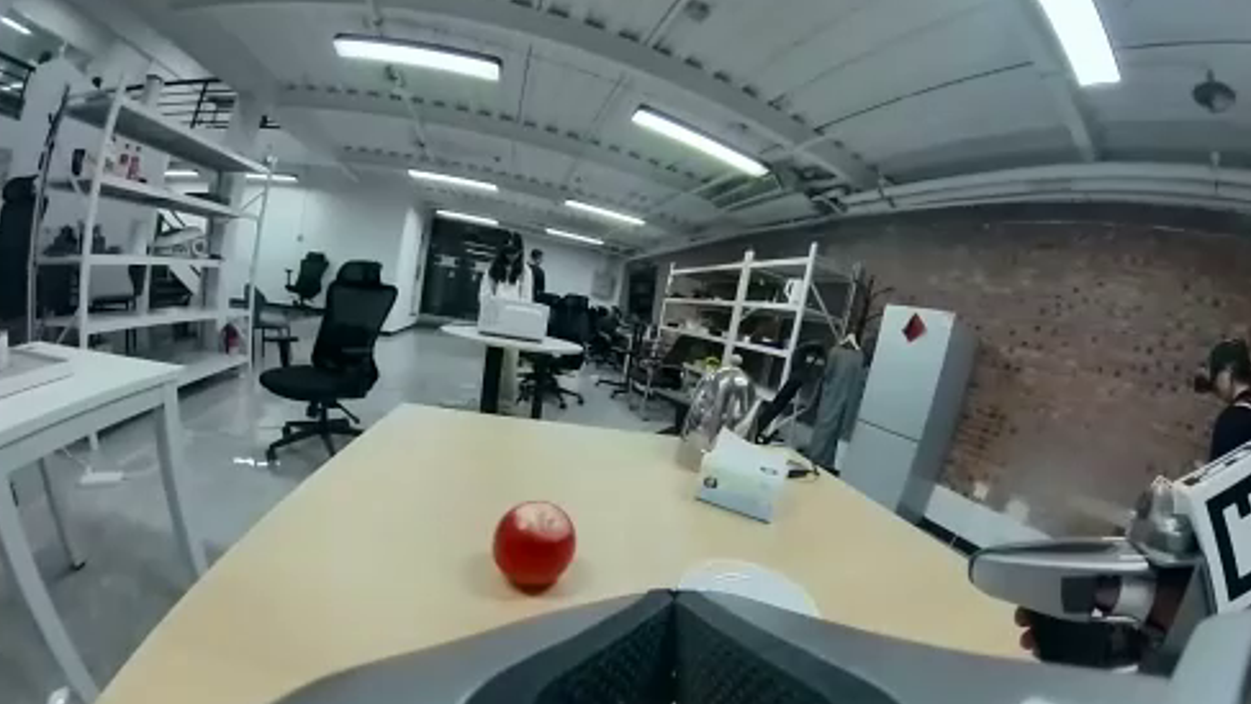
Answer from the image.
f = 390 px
What's the grasp width for the apple at pixel <535, 545>? Measure in mm. Leave out the unit.
74
Compare the depth of the plate at pixel <756, 587> and the apple at pixel <535, 545>. Which is farther?
plate
